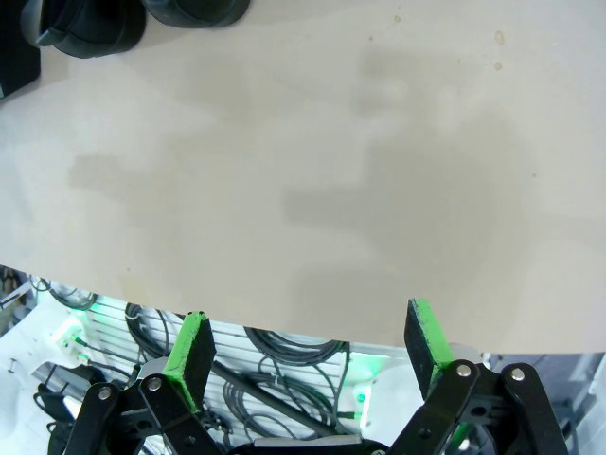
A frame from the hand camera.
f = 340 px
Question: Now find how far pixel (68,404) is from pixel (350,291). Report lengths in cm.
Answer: 111.7

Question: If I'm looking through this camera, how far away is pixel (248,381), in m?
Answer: 0.598

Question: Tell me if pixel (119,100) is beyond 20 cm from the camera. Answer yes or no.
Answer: Yes

